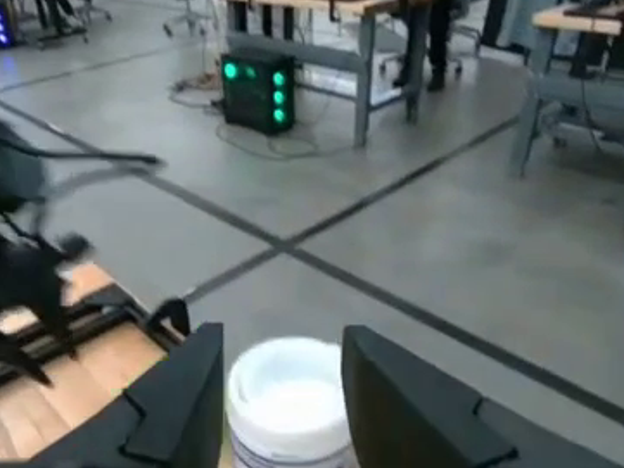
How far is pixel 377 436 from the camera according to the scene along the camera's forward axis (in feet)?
0.287

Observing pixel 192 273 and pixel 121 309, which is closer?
pixel 121 309

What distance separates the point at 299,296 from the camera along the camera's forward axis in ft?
7.201

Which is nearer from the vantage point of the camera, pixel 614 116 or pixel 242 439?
pixel 242 439

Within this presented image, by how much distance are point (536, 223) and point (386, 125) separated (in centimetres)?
134.7

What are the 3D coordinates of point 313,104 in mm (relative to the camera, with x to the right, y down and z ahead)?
(-3, -920, 4081)

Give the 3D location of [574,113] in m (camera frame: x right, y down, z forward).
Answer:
(1.313, -0.609, 3.066)

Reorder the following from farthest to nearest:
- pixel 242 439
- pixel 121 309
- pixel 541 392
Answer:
pixel 541 392
pixel 121 309
pixel 242 439

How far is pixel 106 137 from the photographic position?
3.553 meters

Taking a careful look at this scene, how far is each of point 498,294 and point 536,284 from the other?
0.175 metres

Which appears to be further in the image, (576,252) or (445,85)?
(445,85)

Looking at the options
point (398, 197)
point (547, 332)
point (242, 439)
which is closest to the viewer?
point (242, 439)

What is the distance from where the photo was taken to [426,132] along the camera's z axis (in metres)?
3.654

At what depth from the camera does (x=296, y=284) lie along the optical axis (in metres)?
2.261

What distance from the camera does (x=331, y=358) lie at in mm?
458

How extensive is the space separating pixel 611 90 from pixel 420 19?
1360 millimetres

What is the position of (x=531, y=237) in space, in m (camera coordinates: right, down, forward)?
(0.942, 0.018, 2.595)

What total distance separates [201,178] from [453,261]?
1.423m

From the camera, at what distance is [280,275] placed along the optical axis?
2.304 meters

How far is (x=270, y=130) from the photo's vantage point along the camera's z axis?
363.9 cm

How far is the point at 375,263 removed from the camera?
2.399 metres

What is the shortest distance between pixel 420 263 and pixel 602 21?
119.8 cm

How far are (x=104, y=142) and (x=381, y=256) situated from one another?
2.046 meters
